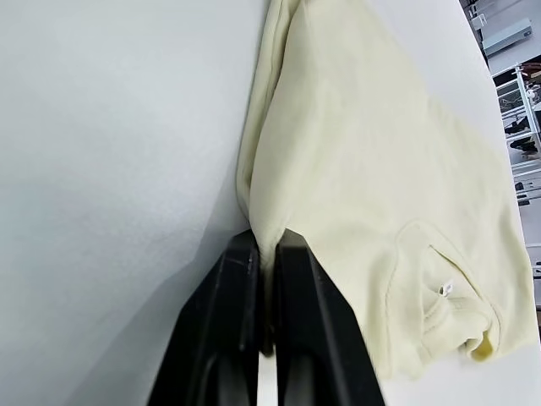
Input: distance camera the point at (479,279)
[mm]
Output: about 212 millimeters
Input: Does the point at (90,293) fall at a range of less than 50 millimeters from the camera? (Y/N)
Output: N
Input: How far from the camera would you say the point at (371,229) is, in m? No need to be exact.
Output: about 0.13 meters
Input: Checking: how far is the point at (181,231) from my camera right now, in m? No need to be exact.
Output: about 0.08 meters
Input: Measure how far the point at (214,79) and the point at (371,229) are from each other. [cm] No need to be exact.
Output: about 10 centimeters
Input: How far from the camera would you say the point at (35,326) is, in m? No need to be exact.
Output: about 0.06 meters
